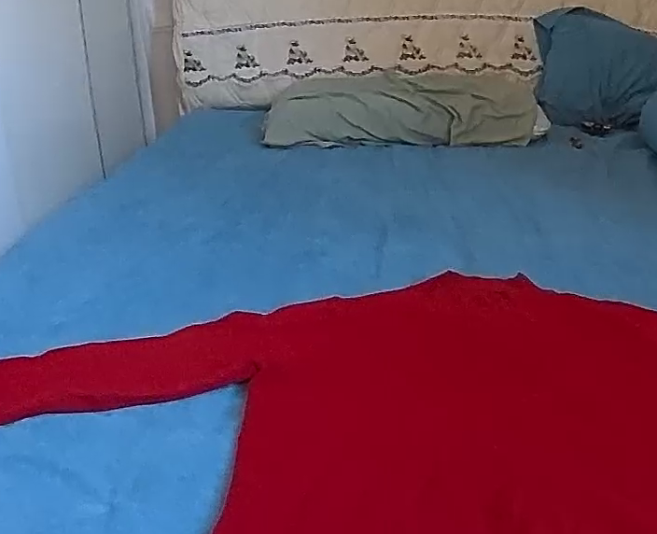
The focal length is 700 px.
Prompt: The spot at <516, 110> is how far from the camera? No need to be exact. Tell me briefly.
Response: From the lens, the spot at <516, 110> is about 1.5m away.

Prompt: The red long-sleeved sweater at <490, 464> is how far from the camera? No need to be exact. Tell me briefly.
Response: From the lens, the red long-sleeved sweater at <490, 464> is about 0.5m away.

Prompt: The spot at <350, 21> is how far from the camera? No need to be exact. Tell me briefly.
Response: From the lens, the spot at <350, 21> is about 1.9m away.

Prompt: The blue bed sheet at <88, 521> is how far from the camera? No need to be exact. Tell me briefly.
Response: From the lens, the blue bed sheet at <88, 521> is about 0.5m away.

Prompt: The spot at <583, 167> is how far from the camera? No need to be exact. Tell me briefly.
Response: From the lens, the spot at <583, 167> is about 1.3m away.

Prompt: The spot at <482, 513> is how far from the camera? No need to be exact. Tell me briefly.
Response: From the lens, the spot at <482, 513> is about 0.4m away.

